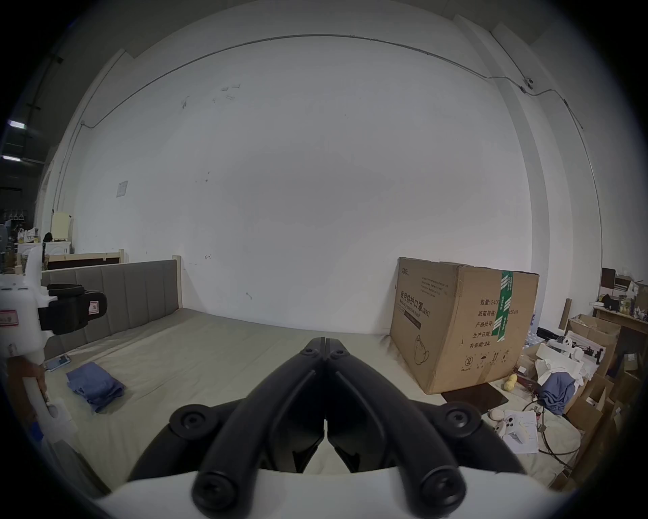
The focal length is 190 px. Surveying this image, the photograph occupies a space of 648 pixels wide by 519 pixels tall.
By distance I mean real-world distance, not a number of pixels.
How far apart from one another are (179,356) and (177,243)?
0.92 m

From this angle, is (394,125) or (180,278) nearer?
(394,125)

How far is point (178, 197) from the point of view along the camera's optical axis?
115.4cm

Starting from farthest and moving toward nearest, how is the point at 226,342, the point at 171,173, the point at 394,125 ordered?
1. the point at 171,173
2. the point at 394,125
3. the point at 226,342

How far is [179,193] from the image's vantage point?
3.780 ft

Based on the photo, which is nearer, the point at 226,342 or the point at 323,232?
the point at 226,342

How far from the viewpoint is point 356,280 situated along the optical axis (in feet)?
3.74

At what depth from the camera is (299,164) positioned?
1.12 m

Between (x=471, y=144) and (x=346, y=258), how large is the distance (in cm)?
136.8

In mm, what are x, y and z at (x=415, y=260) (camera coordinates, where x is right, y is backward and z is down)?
(457, -884, 3)

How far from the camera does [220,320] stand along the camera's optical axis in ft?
3.57

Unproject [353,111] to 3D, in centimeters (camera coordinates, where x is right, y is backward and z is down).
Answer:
(20.8, -107.9, -104.3)

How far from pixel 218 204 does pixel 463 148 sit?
183.8 cm

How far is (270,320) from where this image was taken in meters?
1.17

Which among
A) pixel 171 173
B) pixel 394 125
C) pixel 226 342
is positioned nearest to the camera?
pixel 226 342

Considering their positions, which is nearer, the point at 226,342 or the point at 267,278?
the point at 226,342

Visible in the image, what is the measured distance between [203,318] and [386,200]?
1402mm

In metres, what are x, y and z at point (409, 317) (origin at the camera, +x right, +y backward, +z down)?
(0.429, -0.866, 0.285)

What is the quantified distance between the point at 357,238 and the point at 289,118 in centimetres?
97.2

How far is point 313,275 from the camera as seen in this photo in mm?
1149

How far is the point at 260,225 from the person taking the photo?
45.19 inches

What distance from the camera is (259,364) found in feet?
2.29

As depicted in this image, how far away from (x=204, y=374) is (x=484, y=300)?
104.7cm
